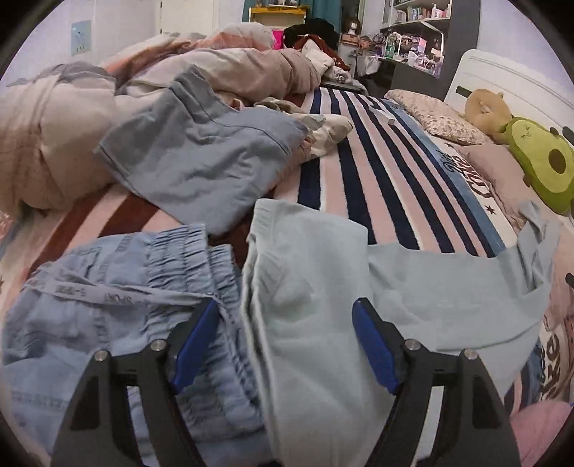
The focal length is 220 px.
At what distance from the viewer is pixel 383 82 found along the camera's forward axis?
1129 millimetres

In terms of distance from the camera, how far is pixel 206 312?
3.88 inches

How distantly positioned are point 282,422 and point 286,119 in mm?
324

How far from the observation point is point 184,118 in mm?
281

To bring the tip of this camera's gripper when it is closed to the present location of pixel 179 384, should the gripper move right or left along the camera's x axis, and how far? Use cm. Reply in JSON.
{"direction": "left", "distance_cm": 3.6}

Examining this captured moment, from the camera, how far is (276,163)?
0.887ft

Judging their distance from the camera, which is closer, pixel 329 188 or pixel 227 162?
pixel 227 162

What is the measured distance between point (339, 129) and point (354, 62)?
97.51 inches

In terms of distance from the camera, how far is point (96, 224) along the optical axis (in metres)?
0.228

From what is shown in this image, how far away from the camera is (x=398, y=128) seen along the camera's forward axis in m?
0.614

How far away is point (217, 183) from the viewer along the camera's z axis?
25.3 centimetres

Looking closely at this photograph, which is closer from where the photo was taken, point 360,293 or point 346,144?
point 360,293

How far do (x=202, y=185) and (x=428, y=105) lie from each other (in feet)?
3.743

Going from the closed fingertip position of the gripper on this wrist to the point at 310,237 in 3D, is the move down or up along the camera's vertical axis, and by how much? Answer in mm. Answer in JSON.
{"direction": "up", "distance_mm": 38}

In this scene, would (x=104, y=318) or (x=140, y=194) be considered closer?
(x=104, y=318)

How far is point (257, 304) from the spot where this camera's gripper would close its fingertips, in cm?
2.5

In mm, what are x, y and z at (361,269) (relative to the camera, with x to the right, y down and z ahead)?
(69, 24, 188)

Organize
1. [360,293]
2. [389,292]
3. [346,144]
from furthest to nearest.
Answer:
[346,144]
[389,292]
[360,293]

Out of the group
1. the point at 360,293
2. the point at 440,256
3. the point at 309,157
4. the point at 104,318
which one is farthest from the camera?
the point at 309,157

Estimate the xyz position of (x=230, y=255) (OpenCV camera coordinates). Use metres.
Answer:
(-0.042, 0.010, 0.166)

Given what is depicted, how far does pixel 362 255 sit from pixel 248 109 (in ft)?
0.885

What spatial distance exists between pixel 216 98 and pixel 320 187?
0.237 metres

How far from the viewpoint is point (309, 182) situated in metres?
0.330

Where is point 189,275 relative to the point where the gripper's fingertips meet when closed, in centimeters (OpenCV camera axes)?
(-6.5, -1.2, 0.8)

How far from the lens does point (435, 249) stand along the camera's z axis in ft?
0.835

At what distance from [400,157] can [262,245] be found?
437 mm

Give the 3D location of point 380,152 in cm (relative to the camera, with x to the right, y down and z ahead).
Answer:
(22.1, -20.7, 44.8)
